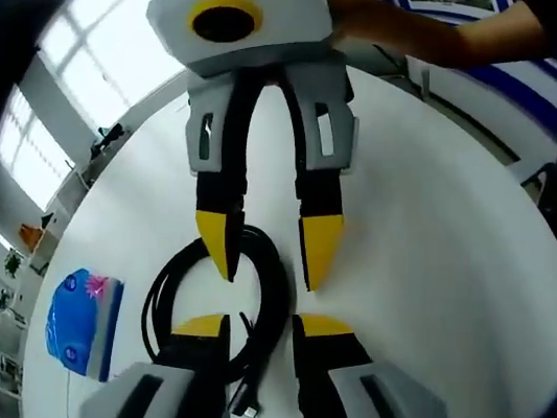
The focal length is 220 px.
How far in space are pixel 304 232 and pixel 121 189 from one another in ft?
1.868

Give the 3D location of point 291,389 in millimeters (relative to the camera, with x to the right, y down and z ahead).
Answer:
(9, 106, 98)

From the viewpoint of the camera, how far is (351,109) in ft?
0.889

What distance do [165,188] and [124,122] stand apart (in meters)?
2.301

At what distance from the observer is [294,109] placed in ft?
0.386

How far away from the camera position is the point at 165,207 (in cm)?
29.7

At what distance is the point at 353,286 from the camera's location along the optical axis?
12.9 centimetres

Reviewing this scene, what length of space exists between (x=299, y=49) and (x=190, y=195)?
244 millimetres

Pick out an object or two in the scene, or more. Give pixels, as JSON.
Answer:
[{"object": "forearm", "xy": [427, 36]}]

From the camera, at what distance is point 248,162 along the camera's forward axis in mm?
278

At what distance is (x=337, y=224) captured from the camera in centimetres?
12.6

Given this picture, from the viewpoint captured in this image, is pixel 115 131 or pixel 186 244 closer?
pixel 186 244

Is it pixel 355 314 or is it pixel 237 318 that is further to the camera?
pixel 237 318

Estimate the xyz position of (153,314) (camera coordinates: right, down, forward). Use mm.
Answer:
(-113, 95, 161)

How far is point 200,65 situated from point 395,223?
0.159 metres

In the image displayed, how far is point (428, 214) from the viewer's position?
136mm

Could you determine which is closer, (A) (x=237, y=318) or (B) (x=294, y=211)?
(A) (x=237, y=318)

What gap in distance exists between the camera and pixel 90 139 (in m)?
1.860
